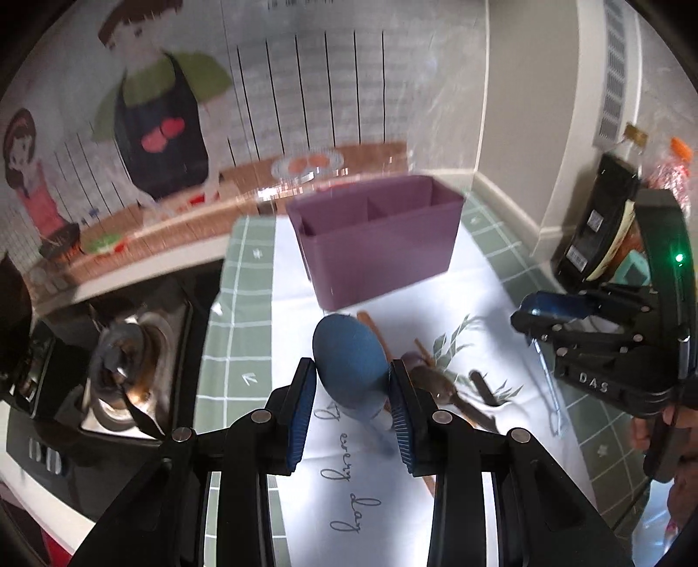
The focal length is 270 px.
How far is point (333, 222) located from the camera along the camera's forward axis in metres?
0.31

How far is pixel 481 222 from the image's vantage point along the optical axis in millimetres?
385

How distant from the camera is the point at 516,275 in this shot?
31.7cm

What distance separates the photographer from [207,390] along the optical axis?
0.23m

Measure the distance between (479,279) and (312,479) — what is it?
304 mm

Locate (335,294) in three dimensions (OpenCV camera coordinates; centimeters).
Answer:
(-1.6, 0.0, 29.5)

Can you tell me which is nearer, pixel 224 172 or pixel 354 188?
pixel 354 188

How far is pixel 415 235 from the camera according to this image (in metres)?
0.27

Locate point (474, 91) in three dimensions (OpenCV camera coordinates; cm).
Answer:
(20.9, -34.1, 31.8)

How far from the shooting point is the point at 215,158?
0.34 m

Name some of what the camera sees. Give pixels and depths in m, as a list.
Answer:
- green checked cloth [236,332]: 0.290 m
- white paper mat [306,502]: 0.176 m

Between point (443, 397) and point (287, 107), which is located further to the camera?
point (287, 107)

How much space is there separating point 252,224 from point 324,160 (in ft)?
0.51

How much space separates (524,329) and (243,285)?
0.32m

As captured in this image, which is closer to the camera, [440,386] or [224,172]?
[440,386]

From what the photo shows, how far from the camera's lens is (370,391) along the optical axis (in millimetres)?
108

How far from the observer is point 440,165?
42.4 cm

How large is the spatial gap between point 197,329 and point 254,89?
0.34m
